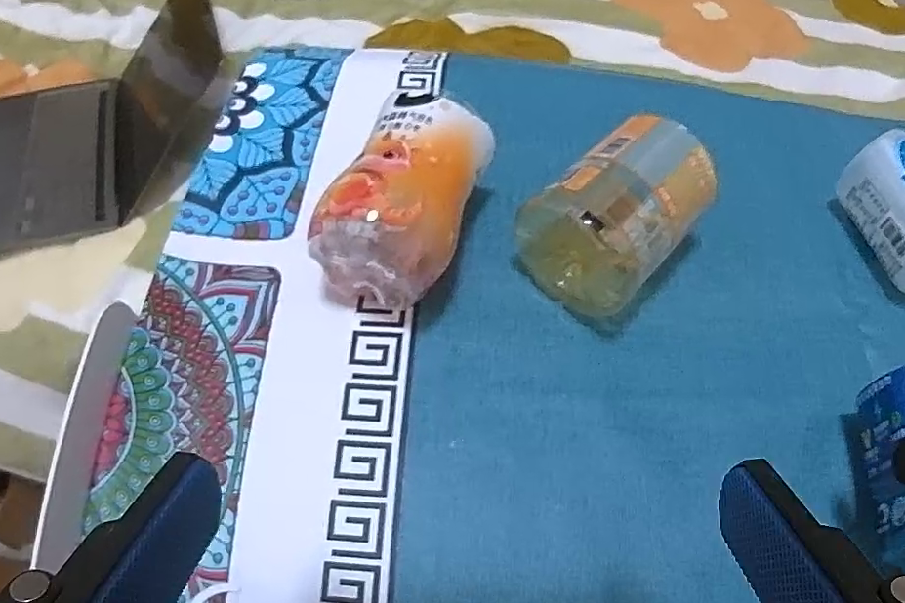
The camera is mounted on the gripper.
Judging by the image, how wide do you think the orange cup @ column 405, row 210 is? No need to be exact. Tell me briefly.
It's about 5 cm across.

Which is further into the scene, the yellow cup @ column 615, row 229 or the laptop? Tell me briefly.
My answer is the laptop.

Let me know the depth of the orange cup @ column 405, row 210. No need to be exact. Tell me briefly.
I'd estimate 22 cm.

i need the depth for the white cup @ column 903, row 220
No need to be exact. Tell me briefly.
Its depth is about 25 cm.

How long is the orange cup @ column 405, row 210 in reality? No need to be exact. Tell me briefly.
My estimate is 9 cm.

